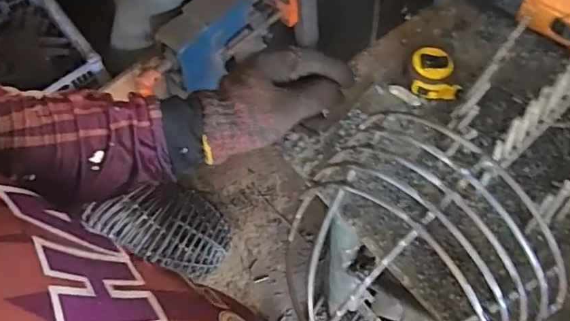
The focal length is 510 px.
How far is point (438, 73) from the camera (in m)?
0.545
